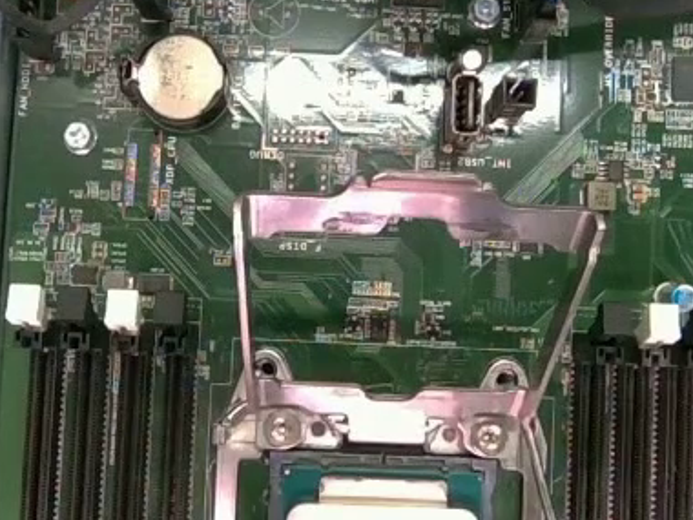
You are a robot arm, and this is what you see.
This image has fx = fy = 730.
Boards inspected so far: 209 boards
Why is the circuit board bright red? The circuit board is actually green, not bright red.
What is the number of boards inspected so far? 209 boards
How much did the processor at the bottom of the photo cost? I can't tell what the processor cost from a photo.
How far from the camera would you say the motherboard socket seen at x=378, y=433 is? Measure in inches. 6.4 in
How far is point x=124, y=318 from me, looking through this camera? Measure in inches. 5.9 in
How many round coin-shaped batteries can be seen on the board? There is one round coin-shaped battery.
Can you estimate how far the motherboard socket seen at x=378, y=433 is from point x=476, y=280? Measure in inches. 1.7 in
Tell me the distance between the camera and point x=179, y=415. Measure in inches. 6.4 in
